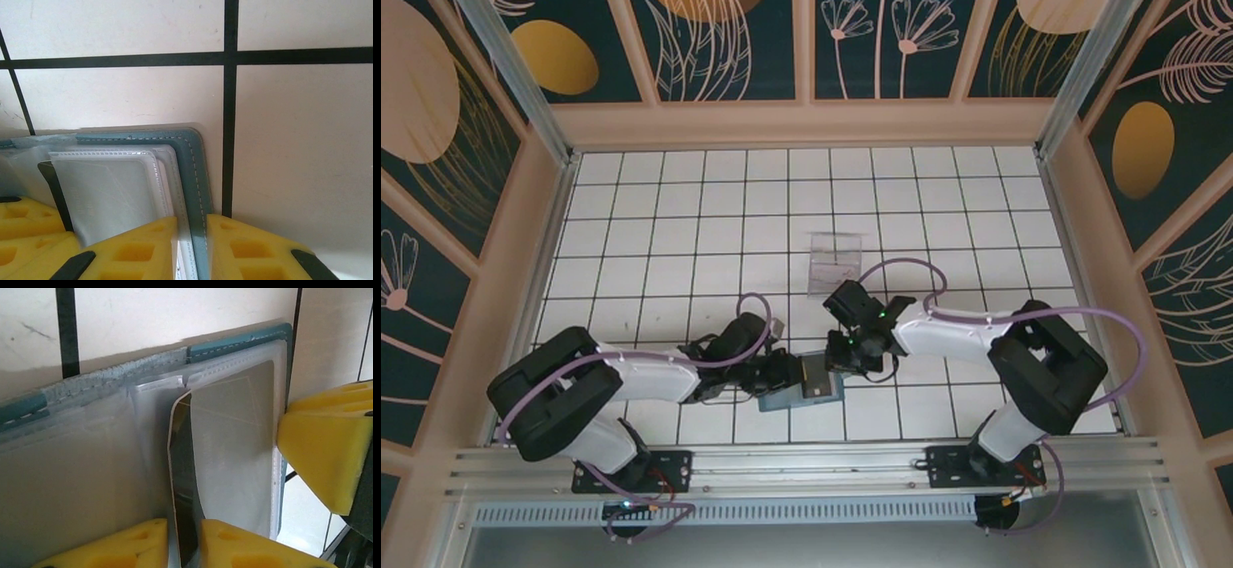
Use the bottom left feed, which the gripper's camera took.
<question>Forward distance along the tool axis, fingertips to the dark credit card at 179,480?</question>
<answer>0.005 m</answer>
